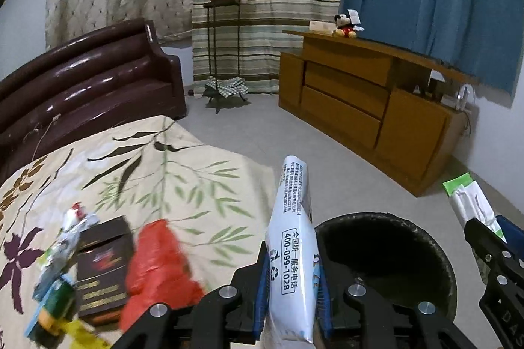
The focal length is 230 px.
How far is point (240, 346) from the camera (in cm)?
11.9
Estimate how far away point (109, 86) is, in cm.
132.6
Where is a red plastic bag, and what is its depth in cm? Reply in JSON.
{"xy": [159, 276], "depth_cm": 11.2}
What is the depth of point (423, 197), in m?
1.144
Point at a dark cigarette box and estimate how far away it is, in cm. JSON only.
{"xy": [105, 245], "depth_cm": 13.9}
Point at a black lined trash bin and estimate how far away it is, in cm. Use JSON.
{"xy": [395, 257], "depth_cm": 36.5}
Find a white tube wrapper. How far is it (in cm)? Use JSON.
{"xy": [291, 240], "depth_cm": 10.7}
